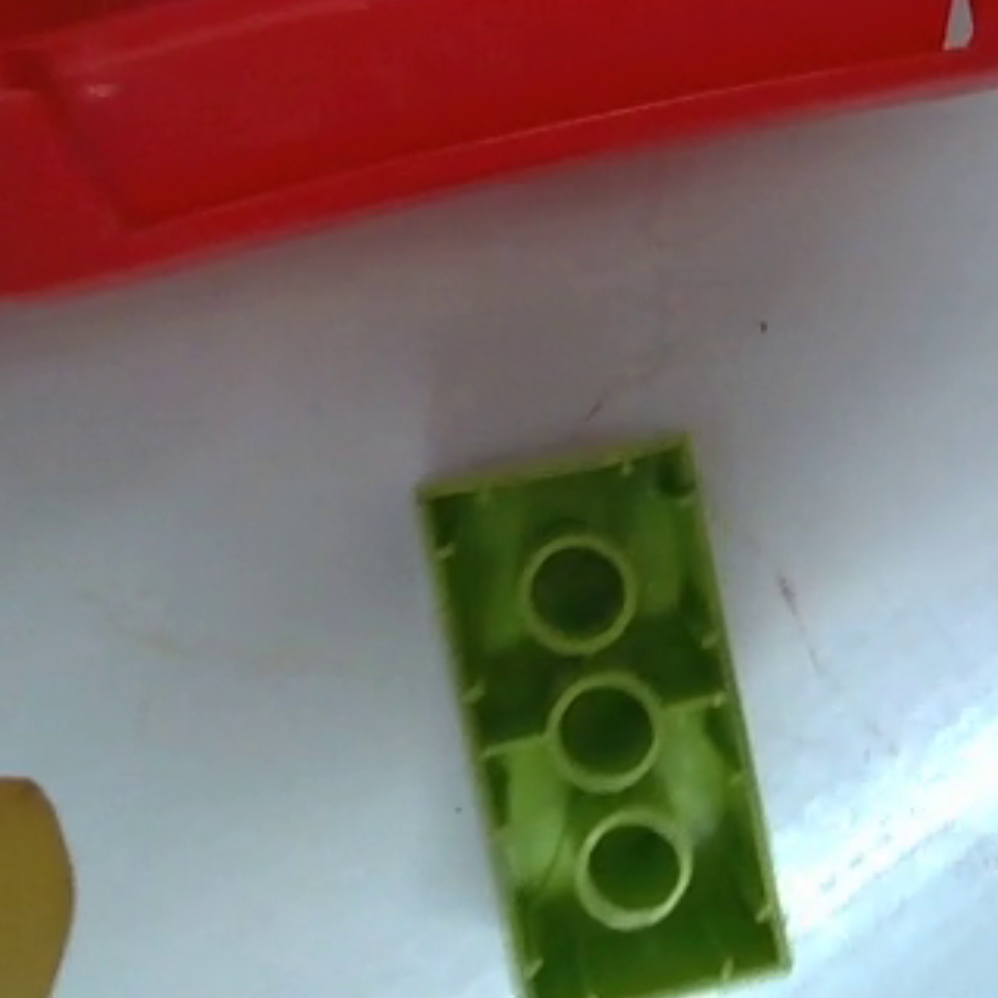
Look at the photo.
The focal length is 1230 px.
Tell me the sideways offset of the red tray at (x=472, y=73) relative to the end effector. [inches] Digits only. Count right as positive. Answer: -0.7
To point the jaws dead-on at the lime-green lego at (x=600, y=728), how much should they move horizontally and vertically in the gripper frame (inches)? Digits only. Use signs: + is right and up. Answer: -0.2, -1.0
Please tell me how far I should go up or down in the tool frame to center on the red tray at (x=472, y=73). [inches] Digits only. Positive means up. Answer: 1.8
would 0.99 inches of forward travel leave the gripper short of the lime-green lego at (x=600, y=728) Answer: yes
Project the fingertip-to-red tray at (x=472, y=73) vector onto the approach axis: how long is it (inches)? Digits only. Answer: 2.1
